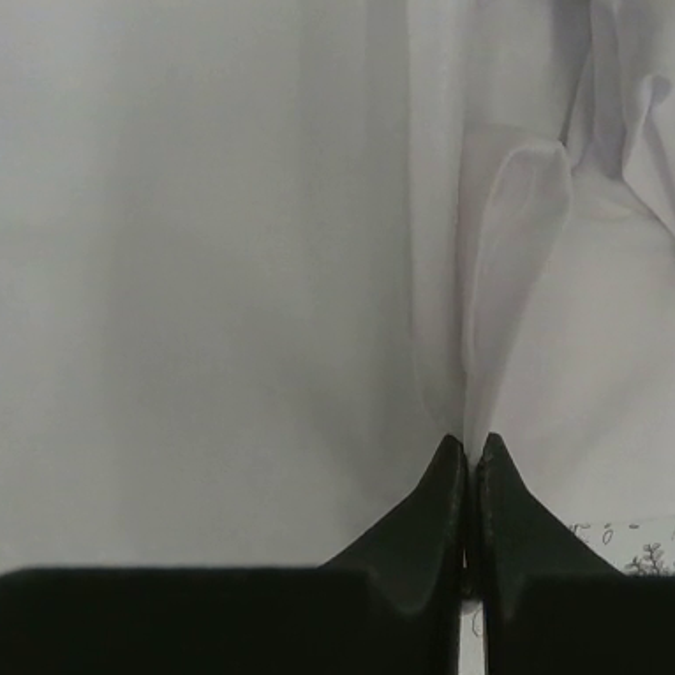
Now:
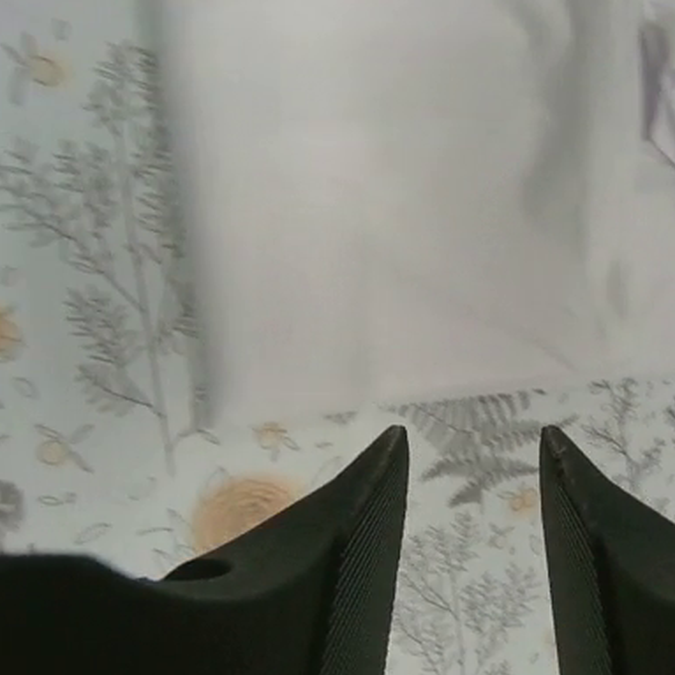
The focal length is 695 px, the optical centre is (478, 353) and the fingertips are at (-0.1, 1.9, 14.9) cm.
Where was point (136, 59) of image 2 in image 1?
out of view
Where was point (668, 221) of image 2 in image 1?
[649, 302]
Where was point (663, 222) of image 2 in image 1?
[641, 304]
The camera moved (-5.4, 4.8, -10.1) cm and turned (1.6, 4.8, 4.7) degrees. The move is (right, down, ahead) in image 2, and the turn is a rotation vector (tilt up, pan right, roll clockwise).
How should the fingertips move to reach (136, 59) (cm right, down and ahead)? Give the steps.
Same point in image 1: out of view, so can't triangulate
Depth by eye ≈ 23.4 cm
Right of the camera ≈ -11.7 cm
Down from the camera ≈ -10.0 cm
From the fingertips = (right, down, depth) - fingertips = (-11.7, -10.0, 23.4) - (-0.1, 1.9, 14.9) = (-11.6, -11.9, 8.5) cm
If I closed now, would that point be between the fingertips? no
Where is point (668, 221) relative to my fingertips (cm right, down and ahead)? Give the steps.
Same point in image 1: (649, 302)
Lens distortion: small
Corrected for the turn = (649, 302) rotated by (-1.6, -4.8, -4.7) degrees = (584, 311)
Shift in y = 311 - 221 = 90 px
Pixels from centre = 311 - 353 = -42 px
Depth = (focal length · move down - pixels from centre · move ahead) / shift = (695 · 4.8 - (-42) · (-10.1)) / 90 = (3336 - 424.2) / 90 = 2911.8 / 90 = 32.4 cm
Right of the camera = (x - centre x) · depth / focal length = (668 - 478) · 32.4 / 695 = 8.9 cm
Down from the camera = (y - centre y) · depth / focal length = (221 - 353) · 32.4 / 695 = -6.2 cm
From the fingertips = (right, down, depth) - fingertips = (8.9, -6.2, 32.4) - (-0.1, 1.9, 14.9) = (9.0, -8.1, 17.5) cm
If I closed now, would that point be between the fingertips? no
